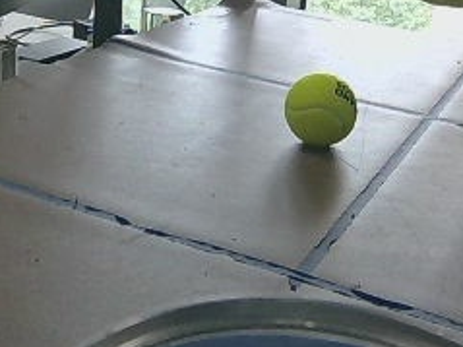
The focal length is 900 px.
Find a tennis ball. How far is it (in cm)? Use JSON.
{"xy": [320, 107], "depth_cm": 80.3}
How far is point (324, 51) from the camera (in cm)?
118.7
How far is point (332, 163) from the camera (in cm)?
79.4
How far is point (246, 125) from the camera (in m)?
0.877
